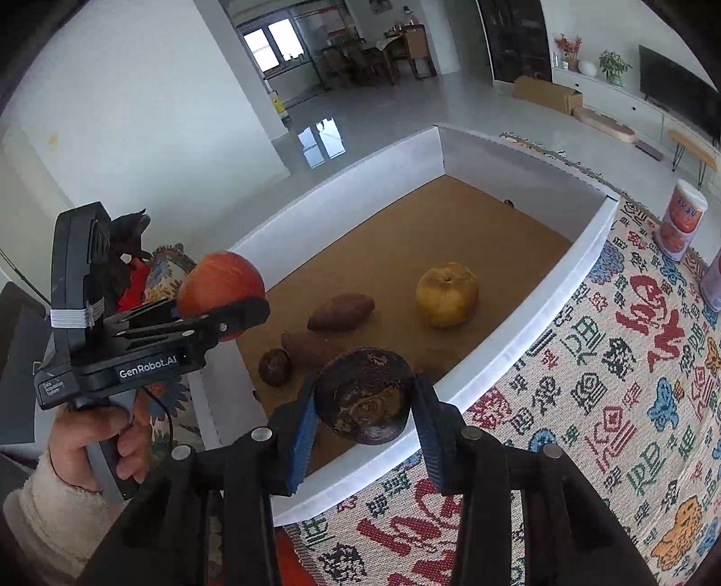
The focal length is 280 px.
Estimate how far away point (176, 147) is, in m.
1.238
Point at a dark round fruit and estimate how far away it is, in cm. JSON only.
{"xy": [274, 365], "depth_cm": 29.6}
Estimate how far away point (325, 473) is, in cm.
15.4
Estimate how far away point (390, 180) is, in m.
0.394
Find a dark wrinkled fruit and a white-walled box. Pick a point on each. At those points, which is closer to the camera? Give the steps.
Dark wrinkled fruit: at (346, 310), depth ~ 29.7 cm
White-walled box: at (552, 192), depth ~ 26.8 cm
Comparison: 26.8 < 29.7
Closer to the camera: white-walled box
